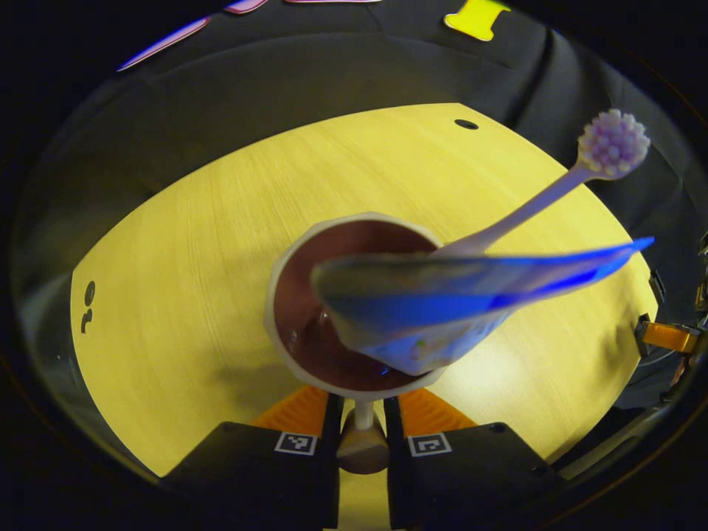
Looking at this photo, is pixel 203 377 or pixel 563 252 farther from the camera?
pixel 563 252

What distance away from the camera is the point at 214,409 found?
0.542 ft

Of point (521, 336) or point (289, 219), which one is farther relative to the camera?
point (289, 219)

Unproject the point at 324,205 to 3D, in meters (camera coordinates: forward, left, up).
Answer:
(0.275, 0.035, 0.082)

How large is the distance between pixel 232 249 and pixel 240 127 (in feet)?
0.81

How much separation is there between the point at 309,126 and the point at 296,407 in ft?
1.54

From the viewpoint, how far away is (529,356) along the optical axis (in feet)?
0.58

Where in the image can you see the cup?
(296,302)

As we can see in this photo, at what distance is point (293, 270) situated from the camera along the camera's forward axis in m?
0.10

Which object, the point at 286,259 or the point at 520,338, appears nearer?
the point at 286,259

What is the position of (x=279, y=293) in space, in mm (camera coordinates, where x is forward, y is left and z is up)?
(88, 29, -12)

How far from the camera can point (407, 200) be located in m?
0.28

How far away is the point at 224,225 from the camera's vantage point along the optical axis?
0.880ft

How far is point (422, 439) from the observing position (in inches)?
2.34

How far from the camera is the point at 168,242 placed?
0.858 ft

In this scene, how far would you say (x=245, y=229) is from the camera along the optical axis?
263 millimetres

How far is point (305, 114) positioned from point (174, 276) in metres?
0.36

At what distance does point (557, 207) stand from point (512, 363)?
0.31 meters
